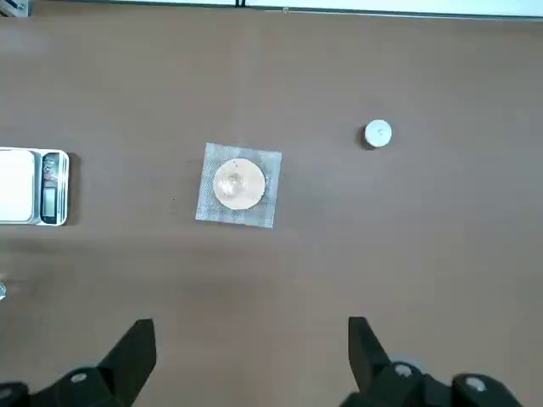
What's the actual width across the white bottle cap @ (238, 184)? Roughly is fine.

Approximately 82 mm

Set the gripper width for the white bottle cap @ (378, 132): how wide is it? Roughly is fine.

Approximately 51 mm

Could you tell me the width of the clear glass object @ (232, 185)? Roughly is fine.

Approximately 42 mm

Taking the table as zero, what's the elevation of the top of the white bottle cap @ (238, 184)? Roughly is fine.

Approximately 137 mm

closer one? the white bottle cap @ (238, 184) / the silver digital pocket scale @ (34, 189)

The white bottle cap

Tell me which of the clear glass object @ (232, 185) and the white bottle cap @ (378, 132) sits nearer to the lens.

The clear glass object

